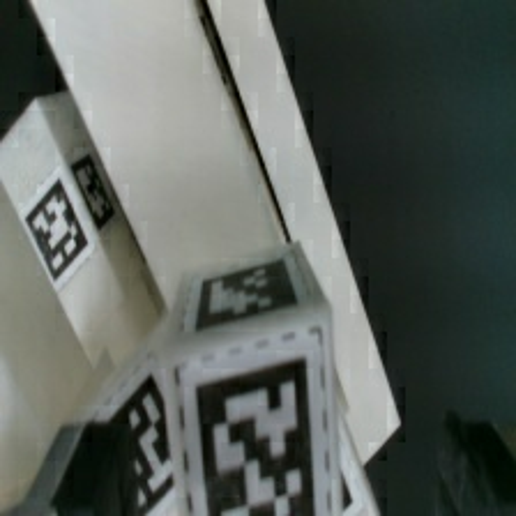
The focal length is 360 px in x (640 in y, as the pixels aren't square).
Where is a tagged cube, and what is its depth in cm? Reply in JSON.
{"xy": [249, 358], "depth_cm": 6.4}
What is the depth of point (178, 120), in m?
0.090
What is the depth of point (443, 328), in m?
0.210
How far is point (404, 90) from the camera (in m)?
0.189
